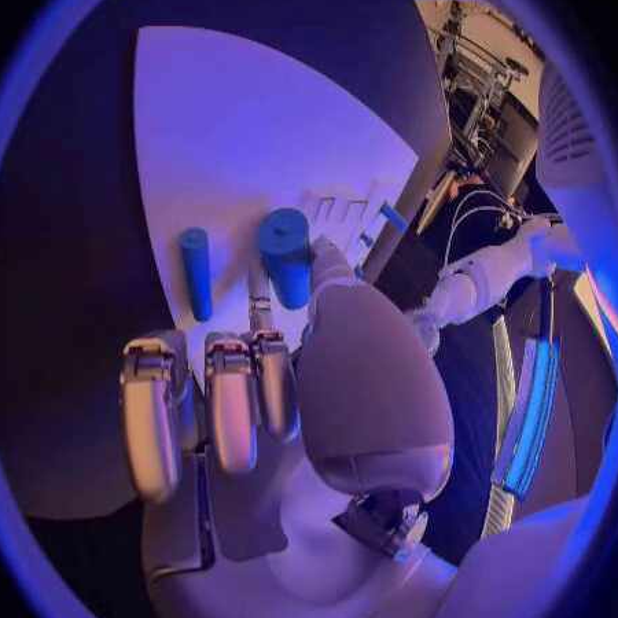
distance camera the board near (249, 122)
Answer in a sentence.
From the viewpoint of this photo, the board near (249, 122) is 7.1 cm away.
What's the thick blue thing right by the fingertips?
It's a blue cylinder with a small round nub on its top.
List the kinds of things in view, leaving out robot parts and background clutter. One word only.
board, cylinders
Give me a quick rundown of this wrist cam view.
A robot hand with metallic fingers is reaching over a white board on a dark surface, with its fingertips at a thick blue cylinder. A slimmer blue cylinder stands to the left and a few smaller blue pieces sit to the right. Part of the robot's white body and another arm show on the right, all under purple-blue light.
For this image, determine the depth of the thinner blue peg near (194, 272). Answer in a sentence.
Looking through the camera, the thinner blue peg near (194, 272) is about 8.3 cm away.
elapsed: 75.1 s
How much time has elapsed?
75.1 s have elapsed.
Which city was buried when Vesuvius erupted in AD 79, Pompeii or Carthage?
Pompeii was buried by the eruption of Vesuvius in AD 79.
